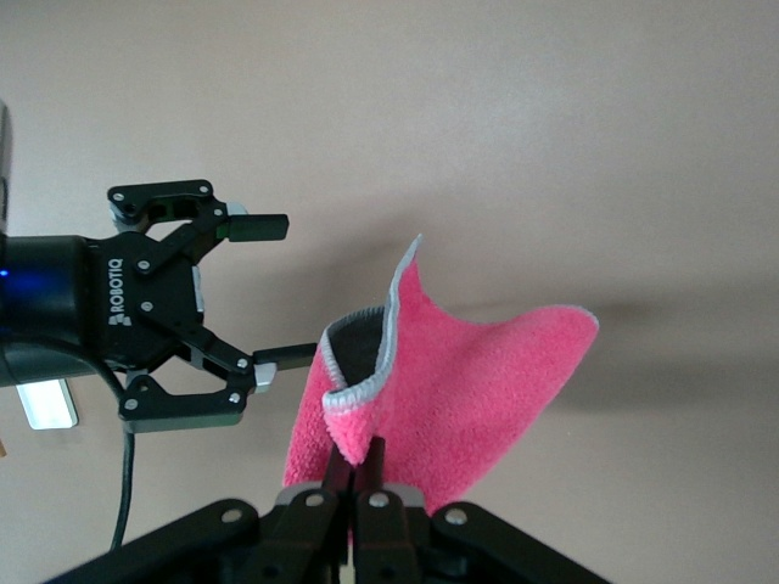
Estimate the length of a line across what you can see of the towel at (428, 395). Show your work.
Physical size ~ 9.5 cm
Opposite edges: (318, 347), (520, 435)
Size in the image = sqrt((520 - 318)**2 + (435 - 347)**2) = 220 px
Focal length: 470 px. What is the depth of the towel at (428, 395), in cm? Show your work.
Depth = focal length * physical size / size in the image = 470 * 9.5 / 220 = 20.3 cm
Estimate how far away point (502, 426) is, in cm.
19.7
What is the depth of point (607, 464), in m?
0.44
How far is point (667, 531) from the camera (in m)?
0.43
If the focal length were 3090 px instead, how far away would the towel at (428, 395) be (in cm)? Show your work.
Depth = focal length * physical size / size in the image = 3090 * 9.5 / 220 = 133.4 cm
